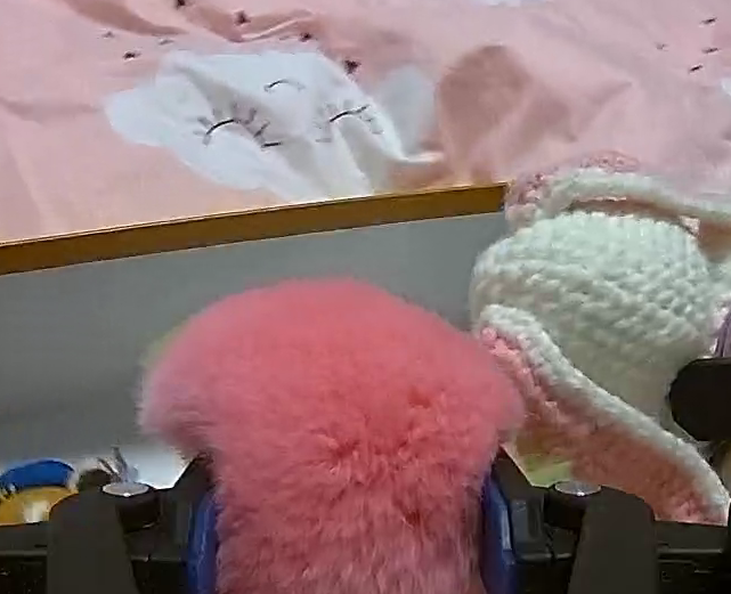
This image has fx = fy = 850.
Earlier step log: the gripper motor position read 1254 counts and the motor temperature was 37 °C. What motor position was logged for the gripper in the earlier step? The gripper motor position was logged as 1254 counts.
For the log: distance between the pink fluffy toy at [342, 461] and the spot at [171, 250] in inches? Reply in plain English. Looks like 10.2 in.
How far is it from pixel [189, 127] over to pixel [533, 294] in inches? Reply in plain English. Close to 16.7 in.
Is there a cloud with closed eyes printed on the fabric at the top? Yes, a white one.
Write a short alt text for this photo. A robot gripper holds a fluffy pink object near a crocheted toy and a pink cloth with a sleepy cloud face.
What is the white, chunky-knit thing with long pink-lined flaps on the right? It looks like a crocheted stuffed toy with long, floppy ears.
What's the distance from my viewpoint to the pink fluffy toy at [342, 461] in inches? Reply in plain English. I'd say 4.2 in.
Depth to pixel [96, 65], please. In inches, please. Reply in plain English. About 21.9 in.
